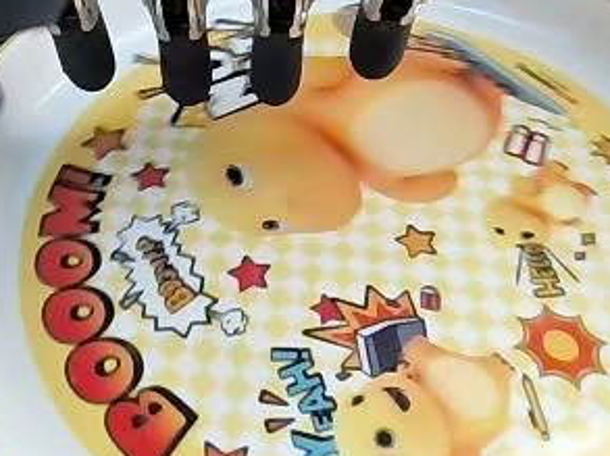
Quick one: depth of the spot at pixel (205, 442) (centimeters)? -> 12.0 cm
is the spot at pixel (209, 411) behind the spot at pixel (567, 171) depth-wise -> no
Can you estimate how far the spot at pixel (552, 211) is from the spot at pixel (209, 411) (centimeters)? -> 9.6 cm
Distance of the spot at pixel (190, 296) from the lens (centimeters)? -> 13.6 cm
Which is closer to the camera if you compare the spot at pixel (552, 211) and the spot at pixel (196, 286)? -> the spot at pixel (196, 286)
